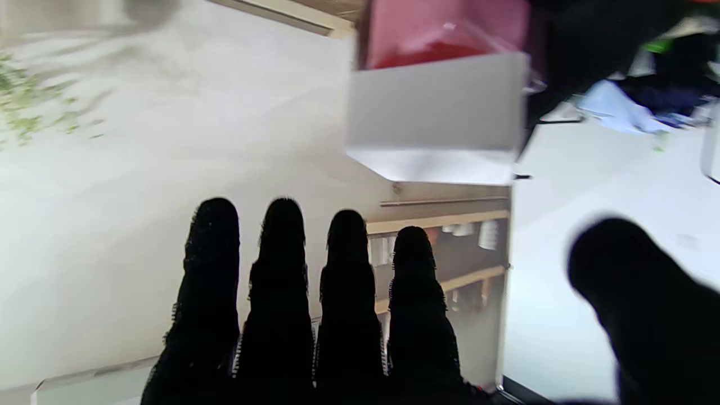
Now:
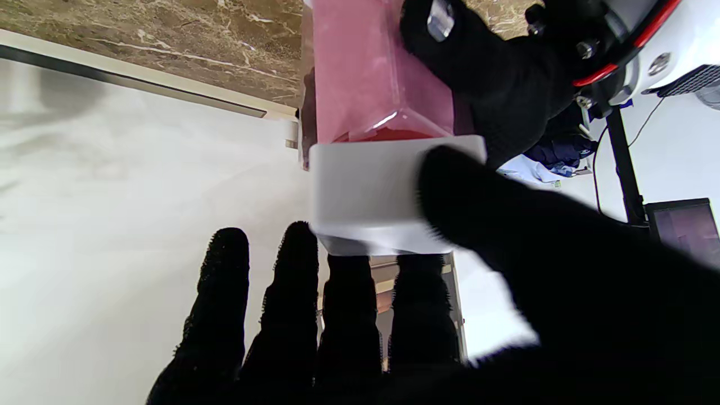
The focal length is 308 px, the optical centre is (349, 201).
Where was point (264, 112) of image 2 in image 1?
[330, 30]
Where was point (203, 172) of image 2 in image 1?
[268, 92]
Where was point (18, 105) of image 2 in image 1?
[108, 16]
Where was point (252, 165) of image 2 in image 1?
[314, 88]
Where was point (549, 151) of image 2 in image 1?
[661, 93]
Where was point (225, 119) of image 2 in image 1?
[290, 37]
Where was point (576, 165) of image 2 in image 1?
[689, 114]
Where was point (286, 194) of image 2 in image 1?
[345, 120]
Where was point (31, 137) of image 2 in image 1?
[120, 48]
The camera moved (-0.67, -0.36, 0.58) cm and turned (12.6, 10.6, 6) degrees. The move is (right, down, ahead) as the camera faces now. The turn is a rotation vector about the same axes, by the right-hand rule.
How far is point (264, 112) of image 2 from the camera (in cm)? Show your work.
Same point in image 1: (330, 30)
Lens distortion: small
Corrected for the turn = (330, 30) rotated by (-12.6, -10.6, -6) degrees = (262, 112)
Parallax in x = 262 − 264 = -2 px, too small to triangulate
Estimated depth ≈ 67.5 cm
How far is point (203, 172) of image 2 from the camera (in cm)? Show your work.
Same point in image 1: (268, 92)
Lens distortion: small
Corrected for the turn = (268, 92) rotated by (-12.6, -10.6, -6) degrees = (201, 171)
Parallax in x = 201 − 203 = -2 px, too small to triangulate
Estimated depth ≈ 59.9 cm
